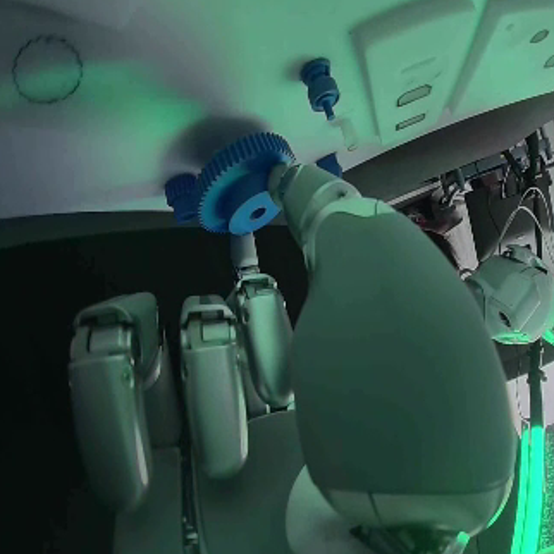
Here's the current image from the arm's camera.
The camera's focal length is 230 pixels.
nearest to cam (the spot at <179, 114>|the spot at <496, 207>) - the spot at <179, 114>
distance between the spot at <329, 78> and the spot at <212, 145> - 7 centimetres
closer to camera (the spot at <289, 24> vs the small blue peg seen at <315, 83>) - the spot at <289, 24>
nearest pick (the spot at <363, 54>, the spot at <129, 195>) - the spot at <363, 54>
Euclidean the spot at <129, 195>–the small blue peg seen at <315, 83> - 12 centimetres
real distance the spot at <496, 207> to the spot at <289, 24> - 148 centimetres
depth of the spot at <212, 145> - 12 centimetres
